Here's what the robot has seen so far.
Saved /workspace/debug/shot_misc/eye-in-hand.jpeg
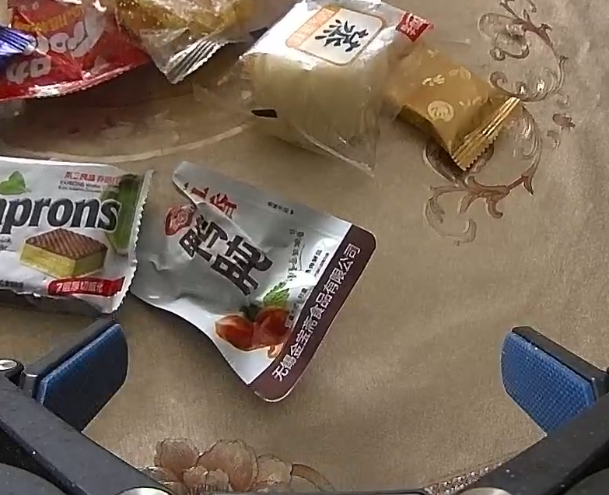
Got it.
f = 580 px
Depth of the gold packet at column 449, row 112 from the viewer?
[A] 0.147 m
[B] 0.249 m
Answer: B
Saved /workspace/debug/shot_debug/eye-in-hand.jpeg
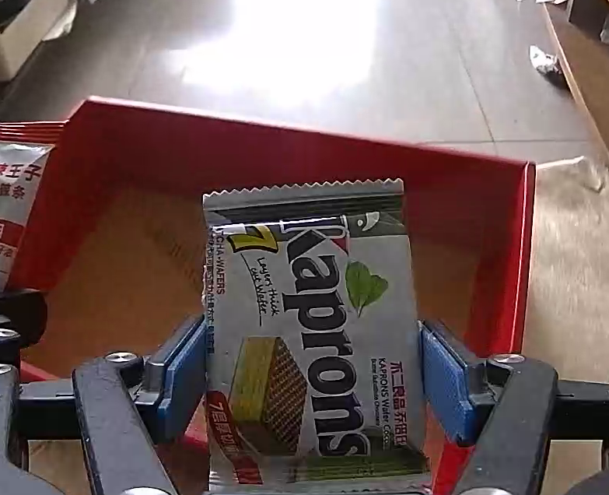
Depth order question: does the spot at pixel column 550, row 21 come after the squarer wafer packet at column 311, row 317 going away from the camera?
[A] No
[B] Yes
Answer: B
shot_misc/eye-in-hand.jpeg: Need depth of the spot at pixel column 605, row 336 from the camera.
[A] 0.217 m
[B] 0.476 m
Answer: A
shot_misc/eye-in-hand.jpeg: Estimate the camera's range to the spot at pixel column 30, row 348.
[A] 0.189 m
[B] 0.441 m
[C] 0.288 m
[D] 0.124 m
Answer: A
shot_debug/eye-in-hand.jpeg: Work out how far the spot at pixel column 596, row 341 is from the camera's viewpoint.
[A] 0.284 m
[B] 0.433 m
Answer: A
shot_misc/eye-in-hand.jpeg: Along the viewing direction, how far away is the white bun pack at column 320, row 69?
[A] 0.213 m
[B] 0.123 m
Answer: A
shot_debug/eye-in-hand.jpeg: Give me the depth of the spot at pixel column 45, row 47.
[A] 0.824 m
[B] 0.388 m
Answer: A
